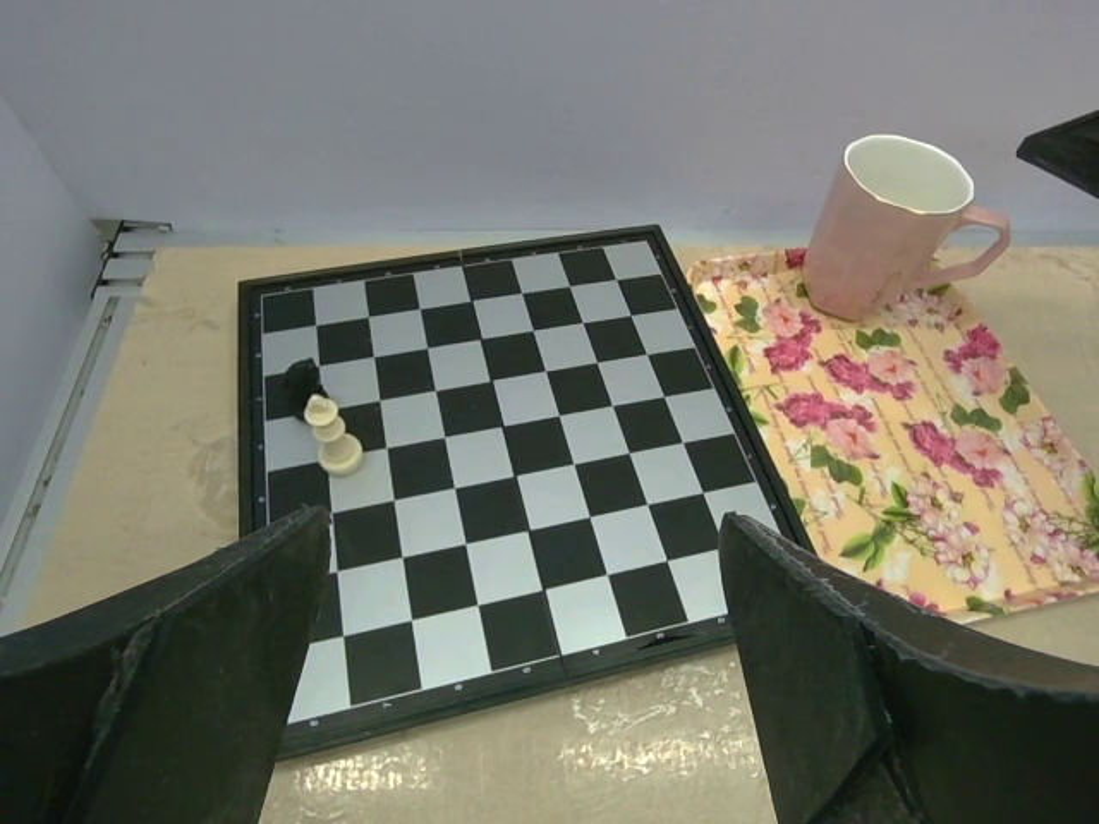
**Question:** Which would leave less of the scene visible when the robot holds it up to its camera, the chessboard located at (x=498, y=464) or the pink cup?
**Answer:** the chessboard

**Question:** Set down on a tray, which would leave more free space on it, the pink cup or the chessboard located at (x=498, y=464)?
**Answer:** the pink cup

